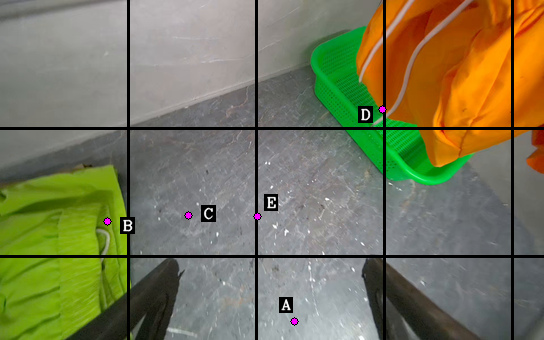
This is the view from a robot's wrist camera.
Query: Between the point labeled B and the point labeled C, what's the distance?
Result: 127 millimeters
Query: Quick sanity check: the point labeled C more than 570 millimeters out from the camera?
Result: No
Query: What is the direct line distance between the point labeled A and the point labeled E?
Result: 175 millimeters
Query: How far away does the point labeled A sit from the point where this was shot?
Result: 323 millimeters
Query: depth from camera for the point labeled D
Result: 347 millimeters
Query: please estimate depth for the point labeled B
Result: 323 millimeters
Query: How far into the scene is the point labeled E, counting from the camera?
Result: 381 millimeters
